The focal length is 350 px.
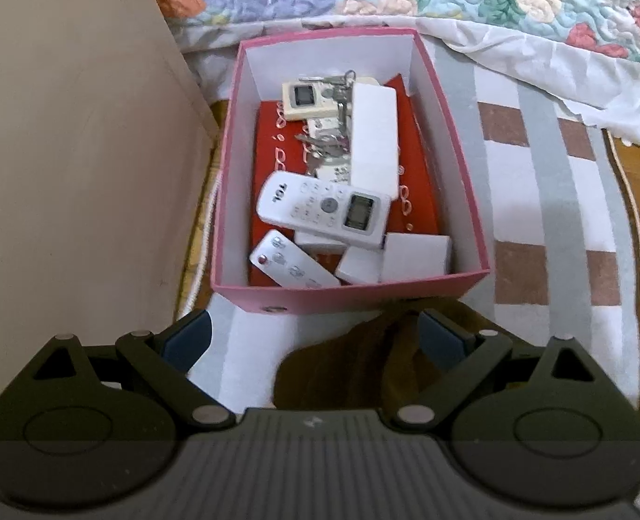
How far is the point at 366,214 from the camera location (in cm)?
31.9

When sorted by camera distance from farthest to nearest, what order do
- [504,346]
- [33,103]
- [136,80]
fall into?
[136,80]
[33,103]
[504,346]

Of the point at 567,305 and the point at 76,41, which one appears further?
the point at 567,305

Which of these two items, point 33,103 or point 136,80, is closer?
point 33,103

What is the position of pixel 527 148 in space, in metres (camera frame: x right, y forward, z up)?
(0.265, 0.376, 0.136)

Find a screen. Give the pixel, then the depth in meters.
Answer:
(307, 100), 0.374 meters

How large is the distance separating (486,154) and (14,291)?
0.463m

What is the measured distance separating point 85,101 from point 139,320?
0.192 m

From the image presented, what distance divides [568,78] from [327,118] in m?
0.342

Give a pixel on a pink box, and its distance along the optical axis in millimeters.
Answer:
(453, 140), 276 millimeters

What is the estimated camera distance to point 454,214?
11.68 inches

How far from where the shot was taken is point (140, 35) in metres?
0.226

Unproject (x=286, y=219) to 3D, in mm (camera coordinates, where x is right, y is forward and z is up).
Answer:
(-30, 317, 36)

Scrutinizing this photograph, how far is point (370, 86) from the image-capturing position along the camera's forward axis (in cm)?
36.1

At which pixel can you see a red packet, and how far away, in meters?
[274, 135], 0.385 meters

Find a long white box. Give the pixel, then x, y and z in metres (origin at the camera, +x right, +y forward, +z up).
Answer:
(375, 139), at (0.059, 0.353, 0.126)

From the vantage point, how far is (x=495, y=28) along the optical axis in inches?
12.94

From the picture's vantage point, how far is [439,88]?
0.291m

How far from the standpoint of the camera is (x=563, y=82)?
0.349m

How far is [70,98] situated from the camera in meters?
0.168

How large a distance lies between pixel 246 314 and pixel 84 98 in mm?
245

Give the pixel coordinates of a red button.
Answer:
(264, 259)

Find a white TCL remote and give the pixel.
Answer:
(323, 207)
